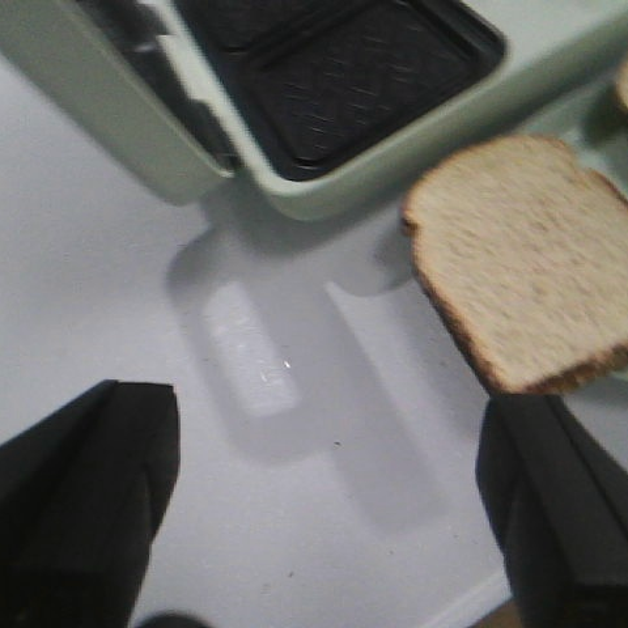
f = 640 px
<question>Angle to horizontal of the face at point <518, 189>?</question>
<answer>roughly 7 degrees</answer>
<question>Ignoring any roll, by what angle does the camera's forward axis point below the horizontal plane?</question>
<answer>roughly 56 degrees</answer>
